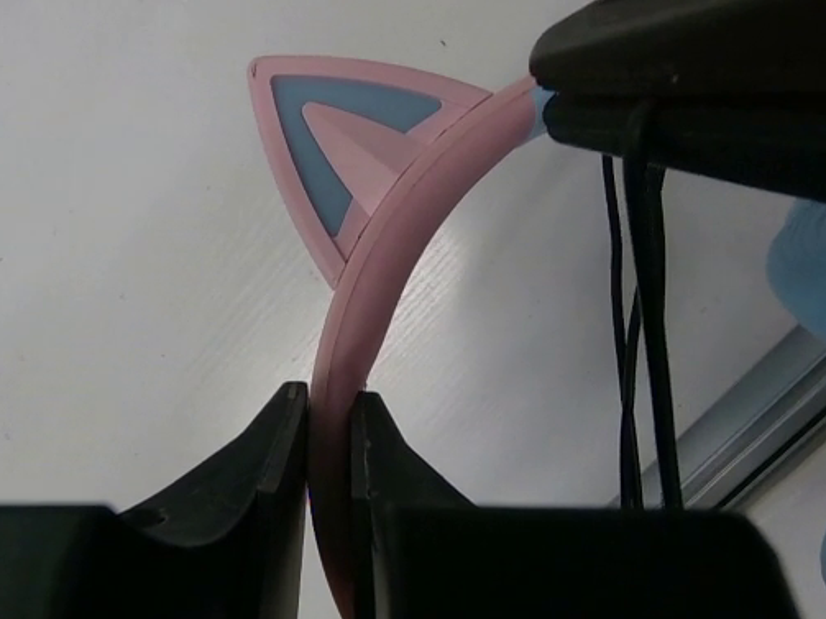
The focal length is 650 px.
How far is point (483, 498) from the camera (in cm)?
32.8
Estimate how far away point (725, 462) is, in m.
0.300
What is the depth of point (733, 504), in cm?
30.0
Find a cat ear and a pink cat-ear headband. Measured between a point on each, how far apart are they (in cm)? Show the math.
Cat ear: pixel (345, 123), depth ≈ 13.4 cm
Pink cat-ear headband: pixel (375, 145), depth ≈ 13.4 cm
Offset across the image ≈ 0.8 cm
Depth offset = 13.4 - 13.4 = 0.0 cm
Distance = √(offset across the image² + depth offset²) = √(0.8² + 0.0²) = 0.8 cm
